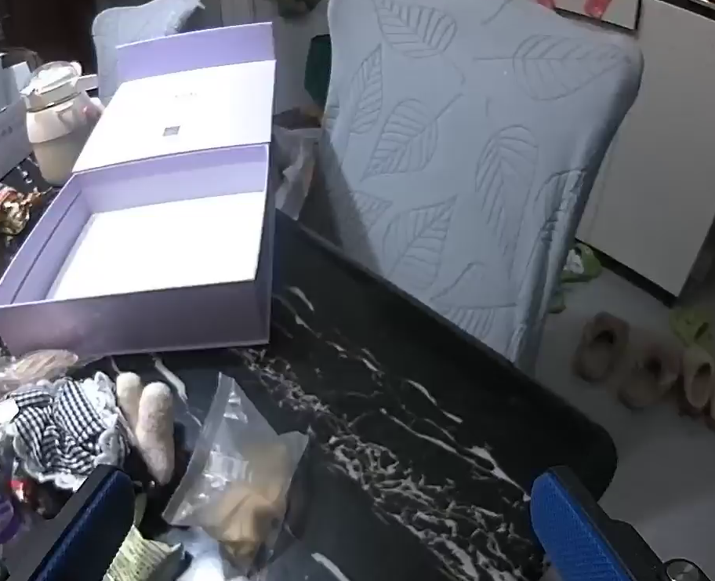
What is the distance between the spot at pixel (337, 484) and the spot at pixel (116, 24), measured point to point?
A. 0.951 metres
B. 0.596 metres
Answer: A. 0.951 metres
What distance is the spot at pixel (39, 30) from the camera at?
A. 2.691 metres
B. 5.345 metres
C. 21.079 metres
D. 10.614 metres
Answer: A. 2.691 metres
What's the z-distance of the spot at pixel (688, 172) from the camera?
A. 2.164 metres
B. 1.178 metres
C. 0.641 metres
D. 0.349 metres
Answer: B. 1.178 metres
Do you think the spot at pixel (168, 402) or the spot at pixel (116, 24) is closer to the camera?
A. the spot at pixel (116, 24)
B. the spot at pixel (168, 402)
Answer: B. the spot at pixel (168, 402)
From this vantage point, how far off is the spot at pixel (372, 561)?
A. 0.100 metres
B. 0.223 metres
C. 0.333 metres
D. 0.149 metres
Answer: B. 0.223 metres
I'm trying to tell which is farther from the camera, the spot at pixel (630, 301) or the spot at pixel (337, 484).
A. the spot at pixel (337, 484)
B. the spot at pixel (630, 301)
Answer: B. the spot at pixel (630, 301)
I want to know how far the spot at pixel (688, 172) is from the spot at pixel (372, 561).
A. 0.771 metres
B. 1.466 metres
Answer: B. 1.466 metres
